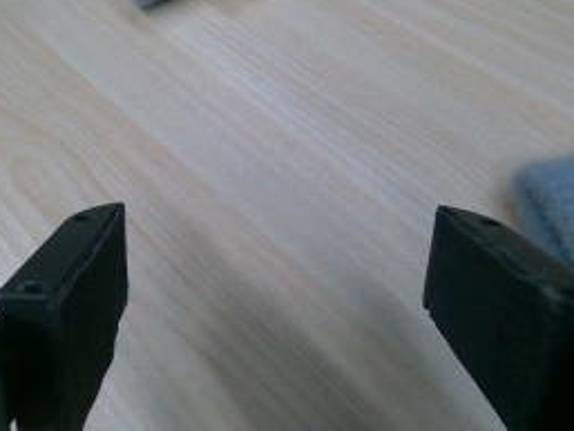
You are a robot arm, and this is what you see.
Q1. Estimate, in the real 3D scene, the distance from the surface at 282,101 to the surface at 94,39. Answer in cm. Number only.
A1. 7.1

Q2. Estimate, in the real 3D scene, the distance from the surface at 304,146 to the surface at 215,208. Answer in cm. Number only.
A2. 3.2

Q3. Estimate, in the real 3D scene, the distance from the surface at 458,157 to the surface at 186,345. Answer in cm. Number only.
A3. 8.9

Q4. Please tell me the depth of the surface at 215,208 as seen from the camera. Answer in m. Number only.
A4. 0.136

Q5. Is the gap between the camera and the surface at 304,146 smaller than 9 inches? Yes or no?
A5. Yes

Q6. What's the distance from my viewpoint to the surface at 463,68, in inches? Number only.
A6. 5.9

